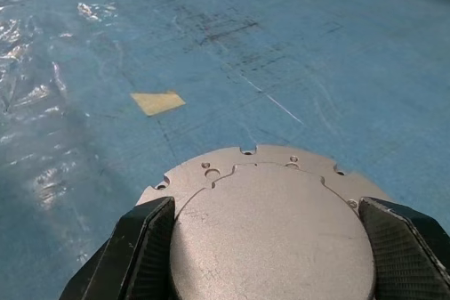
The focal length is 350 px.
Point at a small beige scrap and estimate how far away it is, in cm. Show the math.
Location: (153, 104)
Endpoints: (139, 105), (184, 101)
Apparent span = √((184 − 139)² + (105 − 101)²) = 45 px
Actual span ≈ 2.7 cm
Depth = focal length × actual span ÷ apparent span = 350 × 2.7 ÷ 45 = 21.0 cm
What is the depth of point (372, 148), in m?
0.181
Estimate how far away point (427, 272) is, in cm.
6.9
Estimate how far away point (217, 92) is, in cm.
21.9
